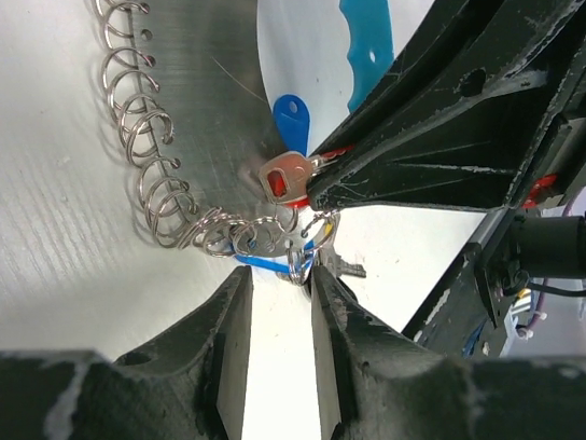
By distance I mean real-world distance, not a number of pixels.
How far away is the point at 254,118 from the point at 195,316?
0.401 feet

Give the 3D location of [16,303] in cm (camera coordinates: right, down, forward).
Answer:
(-8.3, 2.5, 12.4)

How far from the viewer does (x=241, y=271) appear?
13.7 centimetres

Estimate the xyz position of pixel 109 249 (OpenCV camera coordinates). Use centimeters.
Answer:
(-6.4, 1.0, 14.5)

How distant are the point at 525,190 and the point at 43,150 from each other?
16.9cm

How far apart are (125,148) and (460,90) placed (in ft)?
0.380

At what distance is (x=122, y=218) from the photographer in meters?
0.149

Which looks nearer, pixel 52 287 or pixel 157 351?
pixel 157 351

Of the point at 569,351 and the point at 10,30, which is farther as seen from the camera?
the point at 569,351

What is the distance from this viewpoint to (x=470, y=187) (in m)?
0.175

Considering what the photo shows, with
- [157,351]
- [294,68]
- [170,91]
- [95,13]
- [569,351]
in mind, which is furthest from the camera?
[569,351]

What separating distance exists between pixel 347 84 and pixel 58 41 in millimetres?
162

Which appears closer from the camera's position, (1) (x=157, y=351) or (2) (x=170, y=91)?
(1) (x=157, y=351)

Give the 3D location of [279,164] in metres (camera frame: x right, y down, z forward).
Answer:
(-0.006, -0.023, 0.178)

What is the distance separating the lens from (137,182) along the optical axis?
154mm

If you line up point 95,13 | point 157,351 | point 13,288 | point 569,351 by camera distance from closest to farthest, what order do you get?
point 157,351, point 13,288, point 95,13, point 569,351

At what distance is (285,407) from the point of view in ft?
0.668

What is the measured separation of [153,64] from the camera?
0.161 metres

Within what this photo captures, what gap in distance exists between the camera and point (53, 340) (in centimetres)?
13.1

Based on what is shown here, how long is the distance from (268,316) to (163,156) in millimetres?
87

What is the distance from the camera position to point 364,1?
0.196 meters

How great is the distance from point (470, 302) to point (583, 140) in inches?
9.86

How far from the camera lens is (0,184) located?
122mm
